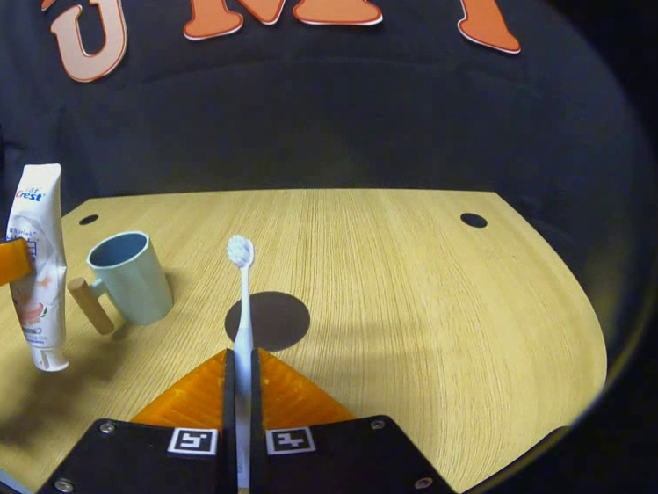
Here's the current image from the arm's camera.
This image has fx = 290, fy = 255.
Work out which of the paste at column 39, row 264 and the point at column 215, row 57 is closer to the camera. the paste at column 39, row 264
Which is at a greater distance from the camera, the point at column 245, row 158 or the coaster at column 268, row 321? the point at column 245, row 158
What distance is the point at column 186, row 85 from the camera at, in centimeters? 43.1cm
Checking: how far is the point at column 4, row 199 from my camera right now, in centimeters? 34.0cm
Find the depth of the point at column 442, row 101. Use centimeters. 41.7cm
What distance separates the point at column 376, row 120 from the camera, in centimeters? 46.7cm
